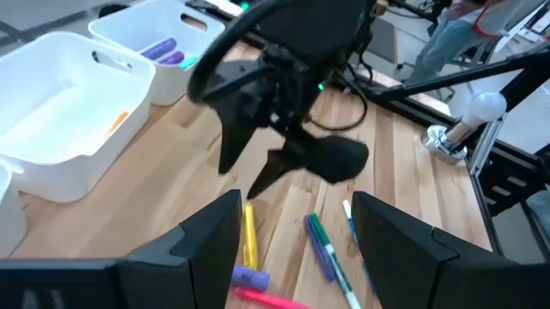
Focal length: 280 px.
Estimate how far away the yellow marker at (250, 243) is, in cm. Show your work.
Real size ~ 8.1 cm
Edges: (250, 204), (250, 268)
Size in the image = 268 - 204 = 64 px
Depth = focal length * real size / size in the image = 280 * 8.1 / 64 = 35.4 cm
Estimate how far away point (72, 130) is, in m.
0.359
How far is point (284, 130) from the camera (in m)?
0.249
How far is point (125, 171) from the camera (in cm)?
34.9
